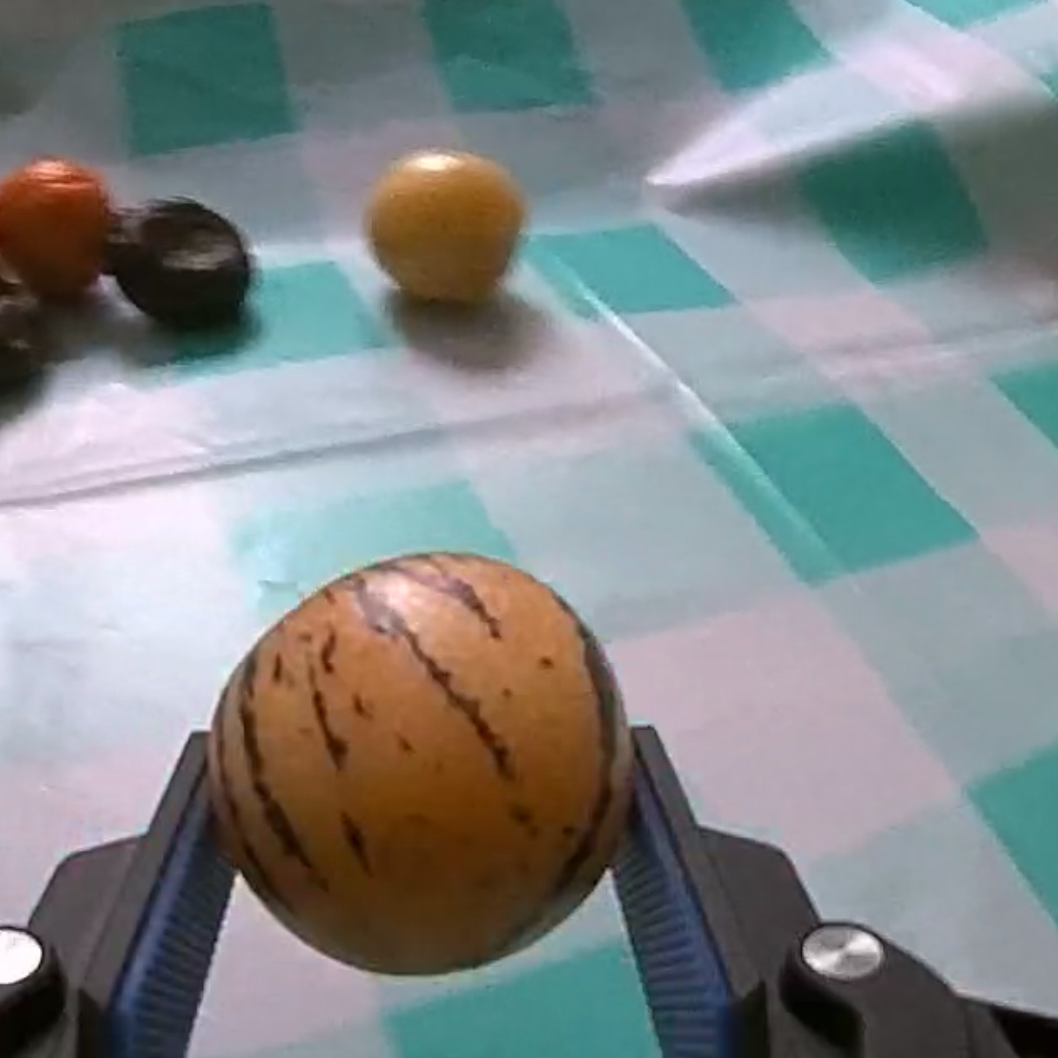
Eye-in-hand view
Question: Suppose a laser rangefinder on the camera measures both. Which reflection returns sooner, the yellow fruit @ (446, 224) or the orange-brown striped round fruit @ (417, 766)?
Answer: The orange-brown striped round fruit

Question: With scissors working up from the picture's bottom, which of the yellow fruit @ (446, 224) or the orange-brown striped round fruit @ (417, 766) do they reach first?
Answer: The orange-brown striped round fruit

